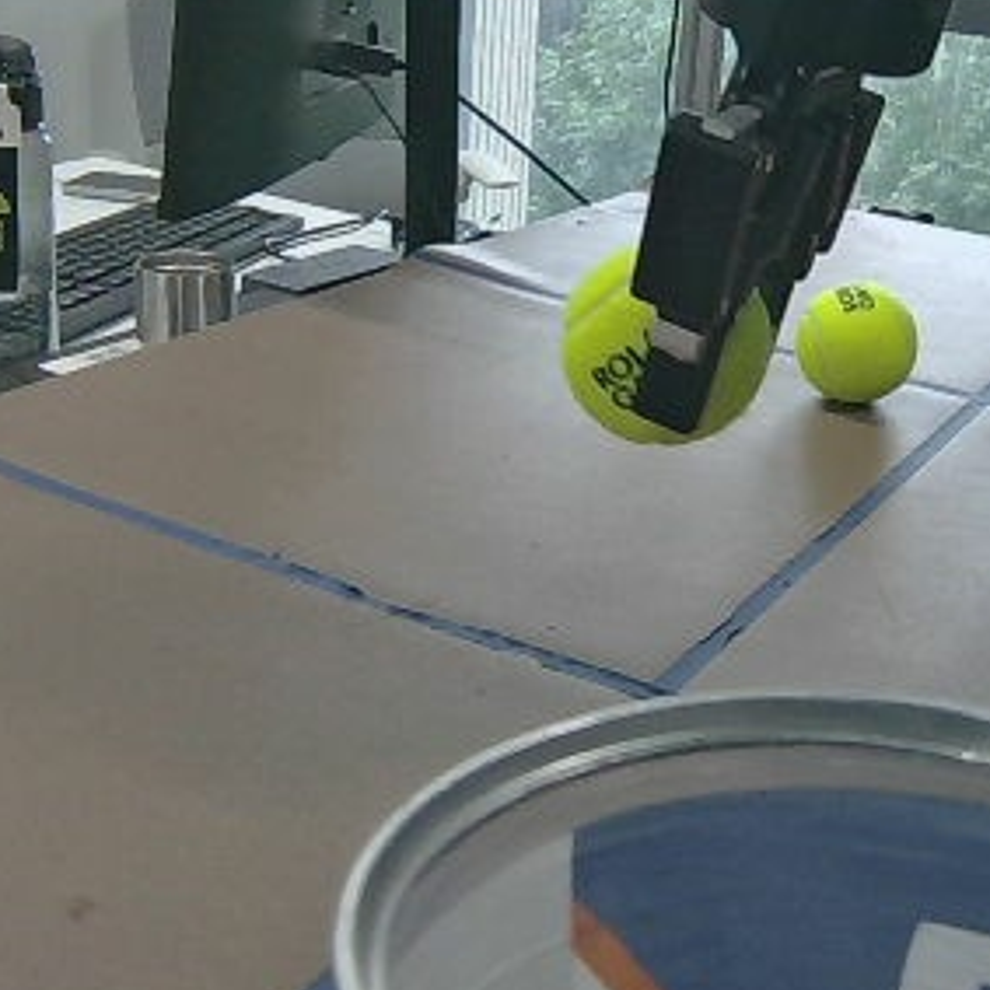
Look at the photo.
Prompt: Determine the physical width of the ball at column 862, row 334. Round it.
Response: The ball at column 862, row 334 is roughly 0.06 m across.

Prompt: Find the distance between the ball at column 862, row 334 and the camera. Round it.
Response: Along the camera's viewing axis, the ball at column 862, row 334 is 0.87 m out.

